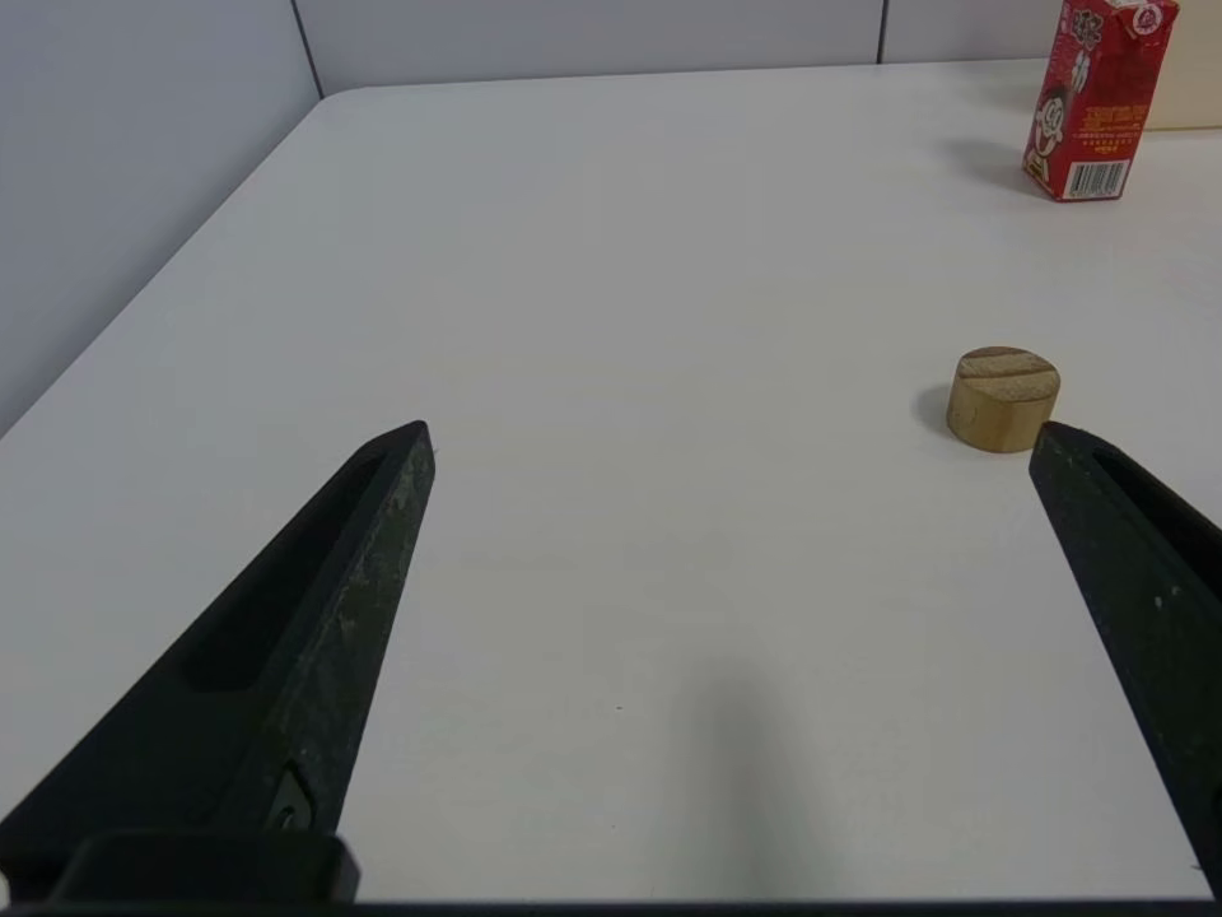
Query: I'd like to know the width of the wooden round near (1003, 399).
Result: Probably around 3.1 cm.
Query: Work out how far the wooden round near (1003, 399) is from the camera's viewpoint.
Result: 25.2 cm, roughly.
